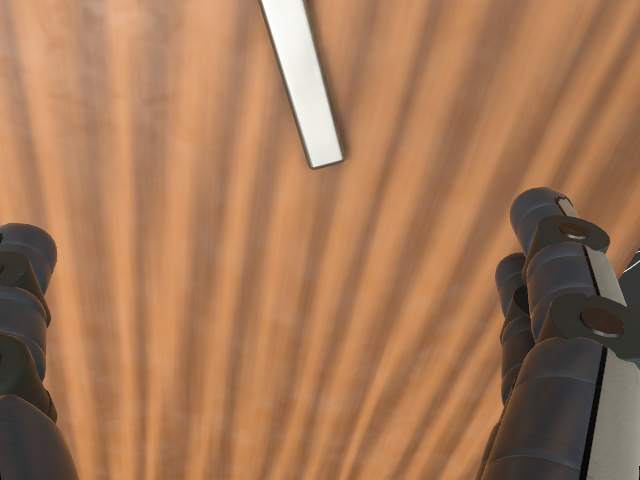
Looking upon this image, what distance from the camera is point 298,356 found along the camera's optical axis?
1.832ft

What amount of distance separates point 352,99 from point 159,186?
0.630 feet

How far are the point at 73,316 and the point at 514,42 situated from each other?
0.509 metres

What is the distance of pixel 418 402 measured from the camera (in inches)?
24.24

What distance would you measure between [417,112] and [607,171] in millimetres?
197

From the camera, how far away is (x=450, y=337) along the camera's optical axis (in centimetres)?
55.2

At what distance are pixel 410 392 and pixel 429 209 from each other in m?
0.273

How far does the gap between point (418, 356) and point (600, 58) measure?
0.363 metres

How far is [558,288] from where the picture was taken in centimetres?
8.1

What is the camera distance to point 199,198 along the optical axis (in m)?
0.437

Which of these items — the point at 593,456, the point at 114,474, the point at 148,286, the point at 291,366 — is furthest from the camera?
the point at 114,474

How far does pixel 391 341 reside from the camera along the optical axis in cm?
55.1

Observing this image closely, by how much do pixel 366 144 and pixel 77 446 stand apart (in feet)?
1.872

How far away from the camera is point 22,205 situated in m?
0.433

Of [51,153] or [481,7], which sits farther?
[51,153]

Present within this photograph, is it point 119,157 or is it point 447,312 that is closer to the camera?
point 119,157

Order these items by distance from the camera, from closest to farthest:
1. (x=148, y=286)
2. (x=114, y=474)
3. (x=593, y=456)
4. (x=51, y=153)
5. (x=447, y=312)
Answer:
1. (x=593, y=456)
2. (x=51, y=153)
3. (x=148, y=286)
4. (x=447, y=312)
5. (x=114, y=474)

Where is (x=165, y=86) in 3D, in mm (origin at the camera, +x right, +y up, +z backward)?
(-126, 125, -380)

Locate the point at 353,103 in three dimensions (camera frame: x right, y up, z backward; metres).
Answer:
(0.028, 0.116, -0.394)

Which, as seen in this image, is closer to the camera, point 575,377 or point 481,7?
point 575,377

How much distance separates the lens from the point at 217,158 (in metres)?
0.416

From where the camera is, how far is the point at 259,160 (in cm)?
41.8

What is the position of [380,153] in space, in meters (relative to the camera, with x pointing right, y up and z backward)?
(0.055, 0.078, -0.419)
